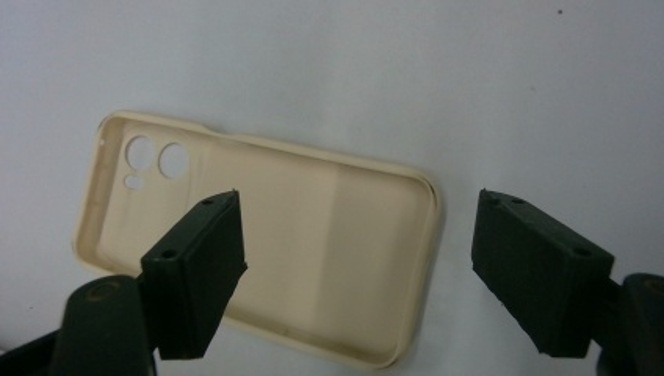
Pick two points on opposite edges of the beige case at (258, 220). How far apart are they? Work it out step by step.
Physical size ≈ 8.8 cm
Edge pixels: (234, 323), (277, 141)
Size in pixels = sqrt((277 - 234)^2 + (323 - 141)^2) = 187 px
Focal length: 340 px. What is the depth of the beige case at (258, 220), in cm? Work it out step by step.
Distance = focal length * physical size / size in pixels = 340 * 8.8 / 187 = 16.0 cm
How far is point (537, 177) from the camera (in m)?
0.132
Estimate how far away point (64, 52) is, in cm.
19.7
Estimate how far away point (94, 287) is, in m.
0.067
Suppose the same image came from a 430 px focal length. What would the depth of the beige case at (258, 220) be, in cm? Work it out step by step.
Distance = focal length * physical size / size in pixels = 430 * 8.8 / 187 = 20.2 cm
